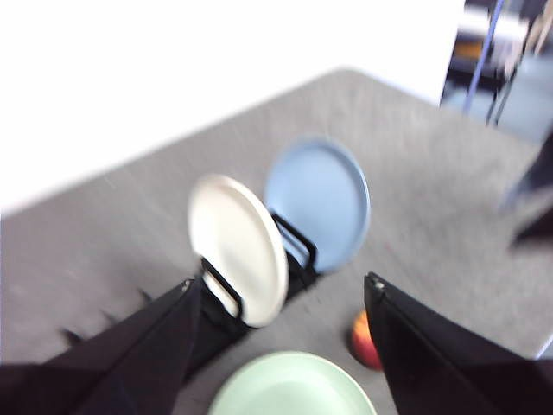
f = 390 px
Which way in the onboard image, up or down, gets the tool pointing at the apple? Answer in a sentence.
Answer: In the wrist camera image, pointing straight at the apple requires the gripper to move down.
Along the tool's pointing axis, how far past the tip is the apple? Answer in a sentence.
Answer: Along the tool axis, the apple sits beyond the tool tip by 11.3 inches.
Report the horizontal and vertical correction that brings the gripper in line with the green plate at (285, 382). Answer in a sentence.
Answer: To line the gripper up with the green plate at (285, 382), it should move 0.1 inches to the right and 12.3 inches down.
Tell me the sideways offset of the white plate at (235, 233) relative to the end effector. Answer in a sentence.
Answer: Seen from the wrist camera, the white plate at (235, 233) is offset from the fingertips by 2.6 inches to the left.
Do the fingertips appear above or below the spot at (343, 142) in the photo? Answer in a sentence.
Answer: In the photo, the fingertips are below the spot at (343, 142).
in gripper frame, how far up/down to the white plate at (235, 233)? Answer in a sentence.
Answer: The TCP, moving up or down in gripper coordinates to center on the white plate at (235, 233), needs to go 6.0 inches down.
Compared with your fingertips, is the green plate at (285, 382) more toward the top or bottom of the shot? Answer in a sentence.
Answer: The green plate at (285, 382) is nearer the bottom of the shot than the fingertips.
